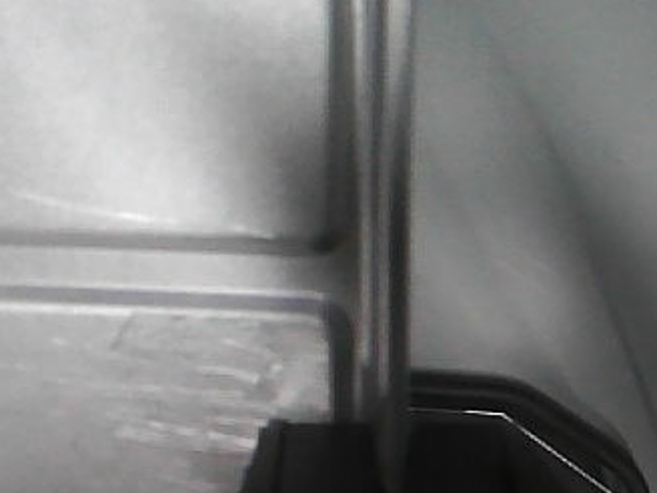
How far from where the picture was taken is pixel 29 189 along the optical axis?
12.4 centimetres

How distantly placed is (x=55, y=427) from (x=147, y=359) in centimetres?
1.6

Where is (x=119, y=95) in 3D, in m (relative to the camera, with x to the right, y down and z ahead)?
(-0.025, -0.018, 0.120)

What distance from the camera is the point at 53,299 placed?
0.126 metres

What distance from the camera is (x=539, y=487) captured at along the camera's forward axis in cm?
9.1

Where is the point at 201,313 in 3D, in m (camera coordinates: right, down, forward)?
(-0.016, 0.008, 0.124)

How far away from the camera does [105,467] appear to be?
5.16 inches

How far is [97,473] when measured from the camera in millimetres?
132

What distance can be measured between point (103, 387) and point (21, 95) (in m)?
0.038

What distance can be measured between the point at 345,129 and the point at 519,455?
0.147ft

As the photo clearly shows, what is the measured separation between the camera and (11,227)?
0.410 ft

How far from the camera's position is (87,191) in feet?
0.402

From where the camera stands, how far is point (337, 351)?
0.124m

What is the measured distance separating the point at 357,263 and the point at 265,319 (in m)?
0.013

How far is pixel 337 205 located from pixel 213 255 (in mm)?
17

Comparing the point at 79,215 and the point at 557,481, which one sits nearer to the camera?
the point at 557,481

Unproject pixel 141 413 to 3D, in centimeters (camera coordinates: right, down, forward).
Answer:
(-2.4, 2.1, 12.8)

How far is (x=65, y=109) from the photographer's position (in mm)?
121

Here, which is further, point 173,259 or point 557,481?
point 173,259
